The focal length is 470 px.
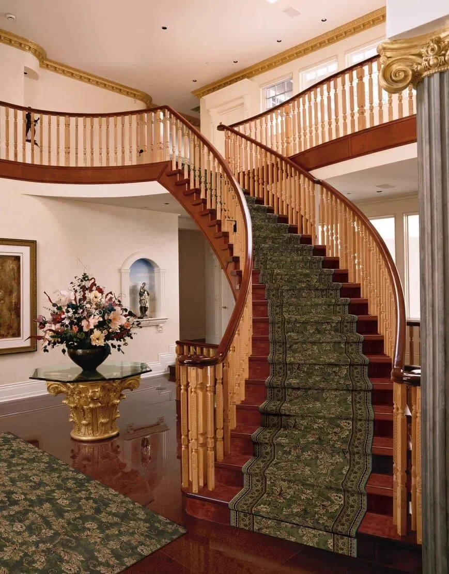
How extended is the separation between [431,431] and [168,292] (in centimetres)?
816

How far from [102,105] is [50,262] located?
15.1 ft

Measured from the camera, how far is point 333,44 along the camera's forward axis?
29.7ft

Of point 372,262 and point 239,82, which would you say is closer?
point 372,262

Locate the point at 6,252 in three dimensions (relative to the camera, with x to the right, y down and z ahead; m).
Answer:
(-3.50, -0.56, 7.53)

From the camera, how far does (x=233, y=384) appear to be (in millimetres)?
3834

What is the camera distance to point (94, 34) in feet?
29.2

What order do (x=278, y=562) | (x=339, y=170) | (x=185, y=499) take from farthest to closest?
(x=339, y=170), (x=185, y=499), (x=278, y=562)

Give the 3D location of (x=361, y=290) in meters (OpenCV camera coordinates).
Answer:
(1.65, 0.04, 5.66)

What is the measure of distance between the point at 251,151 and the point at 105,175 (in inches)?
100

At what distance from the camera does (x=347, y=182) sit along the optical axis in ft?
23.1

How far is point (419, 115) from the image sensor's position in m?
2.04

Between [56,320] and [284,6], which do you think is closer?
[56,320]

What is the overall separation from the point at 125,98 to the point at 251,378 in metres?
9.16

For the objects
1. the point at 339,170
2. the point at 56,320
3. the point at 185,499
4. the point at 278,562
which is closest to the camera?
the point at 278,562

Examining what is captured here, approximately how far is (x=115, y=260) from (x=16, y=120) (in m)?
2.92

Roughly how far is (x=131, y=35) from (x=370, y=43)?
447cm

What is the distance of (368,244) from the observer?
552 cm

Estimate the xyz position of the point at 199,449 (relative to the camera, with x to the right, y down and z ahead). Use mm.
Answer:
(-182, 1189, 3436)

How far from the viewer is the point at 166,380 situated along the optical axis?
8.78m

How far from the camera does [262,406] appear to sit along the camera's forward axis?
3.96 meters

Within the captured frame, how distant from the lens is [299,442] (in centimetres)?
361
